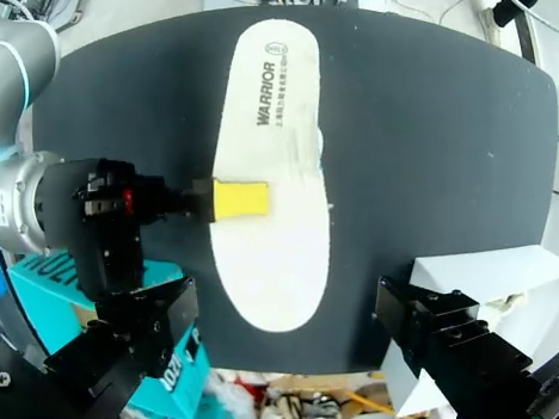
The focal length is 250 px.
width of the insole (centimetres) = 7.6
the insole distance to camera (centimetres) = 17.3
